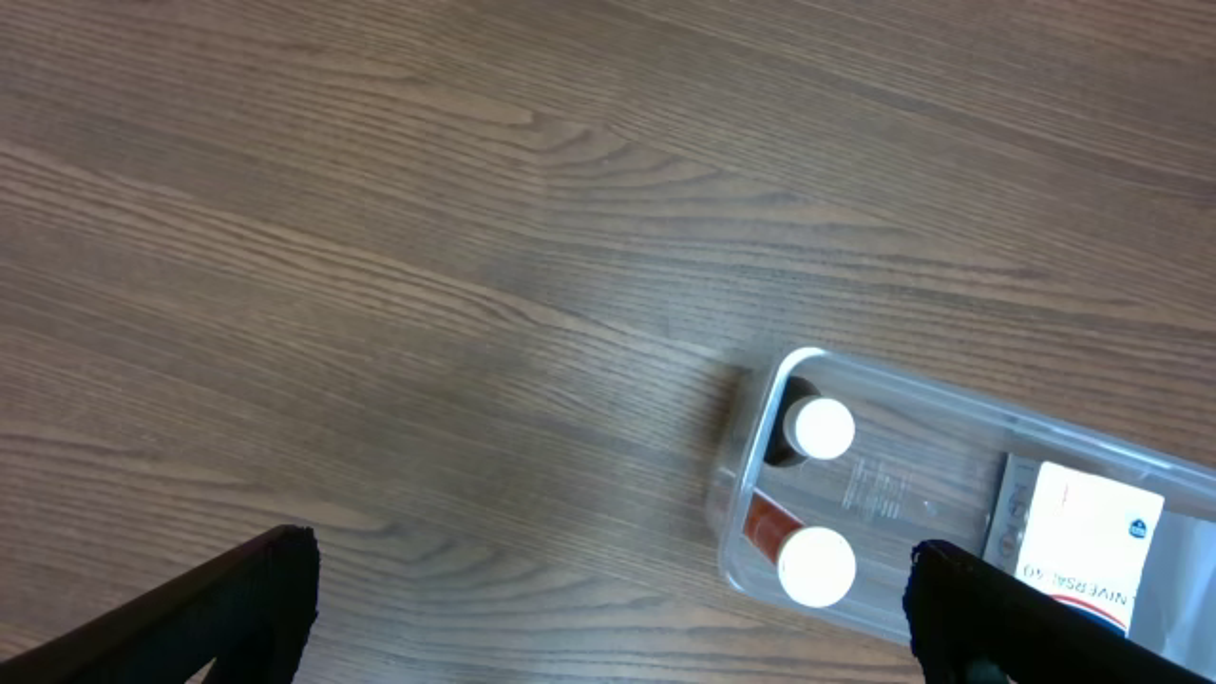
Operator: Someone directly in front of the camera, looking back at it, wants to face the container at (931, 475). Should they turn right or left?
Robot: Left.
Operator: Does the right half of the photo contain less or more of the white cap at (817, 561) than the left half?
Robot: More.
Operator: Is the container at (931, 475) neither left of the centre nor in the exact middle of the photo?
Robot: Yes.
